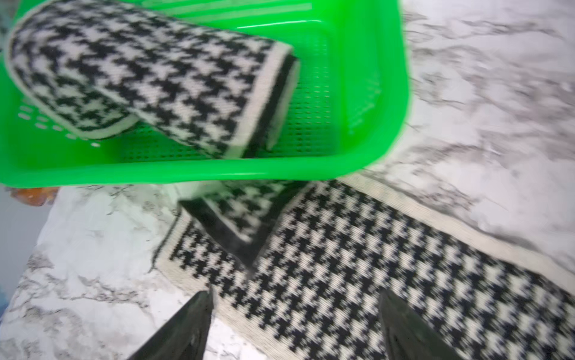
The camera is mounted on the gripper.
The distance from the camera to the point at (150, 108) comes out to 17.2 centimeters.
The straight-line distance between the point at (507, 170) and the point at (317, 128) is 20.6 centimeters.
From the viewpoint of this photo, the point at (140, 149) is 26.7 centimeters away.
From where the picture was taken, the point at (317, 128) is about 24.2 centimeters away.
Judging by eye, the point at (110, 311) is 23.1 centimeters from the camera.
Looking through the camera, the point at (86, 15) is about 19.6 centimeters away.
